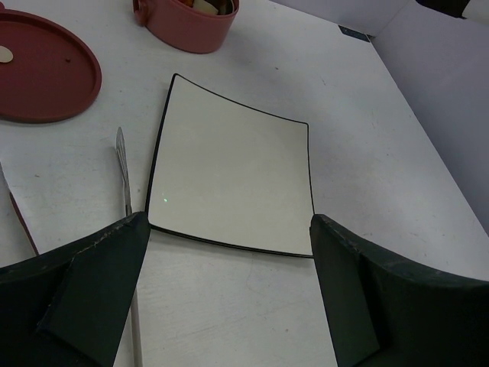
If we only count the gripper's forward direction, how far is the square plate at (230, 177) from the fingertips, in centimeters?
15.9

